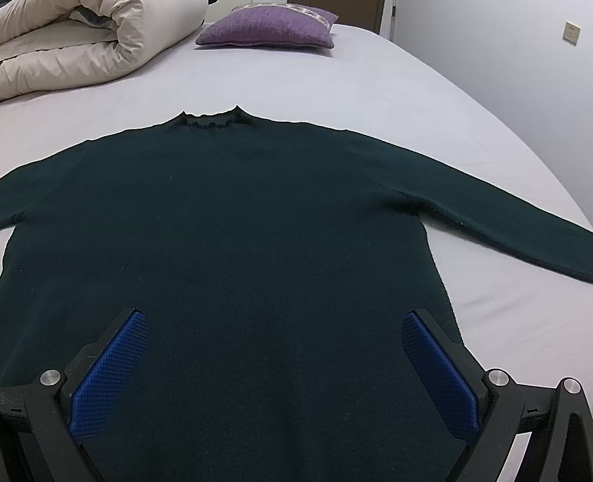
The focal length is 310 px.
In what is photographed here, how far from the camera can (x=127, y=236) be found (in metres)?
0.314

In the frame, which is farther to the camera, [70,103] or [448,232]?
[70,103]

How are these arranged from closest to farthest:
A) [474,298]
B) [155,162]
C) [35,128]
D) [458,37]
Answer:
[474,298] < [155,162] < [35,128] < [458,37]

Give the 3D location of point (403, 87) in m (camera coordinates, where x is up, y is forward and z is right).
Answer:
(0.429, 0.766, 0.311)

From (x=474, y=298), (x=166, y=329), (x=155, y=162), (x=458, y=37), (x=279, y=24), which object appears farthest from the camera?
(x=458, y=37)

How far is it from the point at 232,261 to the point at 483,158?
1.790 ft

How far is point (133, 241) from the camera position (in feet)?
1.018

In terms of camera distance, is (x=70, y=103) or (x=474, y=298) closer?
(x=474, y=298)

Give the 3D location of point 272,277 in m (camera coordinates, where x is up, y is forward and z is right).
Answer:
(-0.036, 0.304, -0.024)

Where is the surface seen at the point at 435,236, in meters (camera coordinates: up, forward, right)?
(0.005, 0.382, 0.184)

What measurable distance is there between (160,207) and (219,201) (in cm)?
7.3

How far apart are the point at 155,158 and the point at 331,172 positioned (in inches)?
10.29

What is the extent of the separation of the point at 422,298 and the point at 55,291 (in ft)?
1.269

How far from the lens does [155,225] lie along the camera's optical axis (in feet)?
1.087

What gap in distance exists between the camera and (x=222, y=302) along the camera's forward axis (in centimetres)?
27.8

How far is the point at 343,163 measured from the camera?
0.450m

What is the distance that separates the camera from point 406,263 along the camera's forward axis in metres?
0.336

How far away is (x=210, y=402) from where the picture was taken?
215mm

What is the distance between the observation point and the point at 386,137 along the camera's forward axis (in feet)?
1.830

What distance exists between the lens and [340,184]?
41.5cm

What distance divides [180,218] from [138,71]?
0.678m

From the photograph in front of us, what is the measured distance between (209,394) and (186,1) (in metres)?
1.022

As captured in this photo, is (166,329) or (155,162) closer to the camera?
(166,329)
